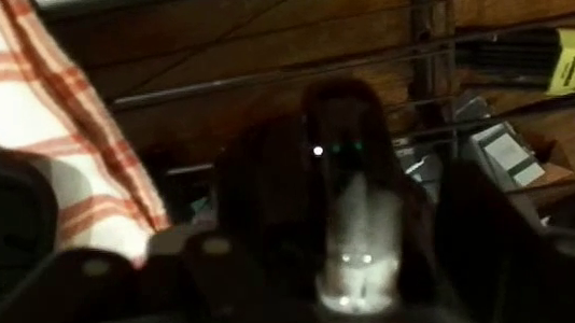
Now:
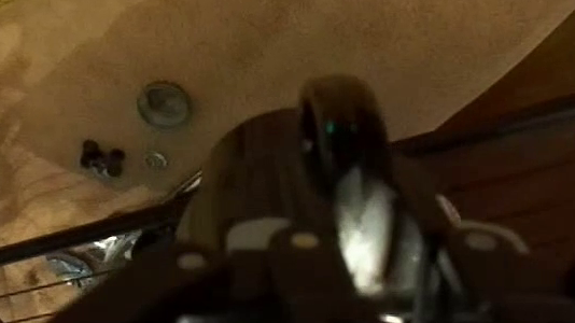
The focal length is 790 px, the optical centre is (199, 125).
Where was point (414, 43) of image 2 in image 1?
out of view
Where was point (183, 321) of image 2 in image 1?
on the gripper
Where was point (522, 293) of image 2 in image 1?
on the gripper
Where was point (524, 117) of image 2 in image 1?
out of view
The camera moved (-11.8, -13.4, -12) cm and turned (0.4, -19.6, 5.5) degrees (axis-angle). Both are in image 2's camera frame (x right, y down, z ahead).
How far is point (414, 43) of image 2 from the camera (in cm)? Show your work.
Same point in image 1: out of view, so can't triangulate
Estimated depth ≈ 58.4 cm
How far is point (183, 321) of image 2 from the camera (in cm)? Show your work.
Same point in image 1: it moves with the camera, so can't triangulate
Estimated depth ≈ 11.4 cm
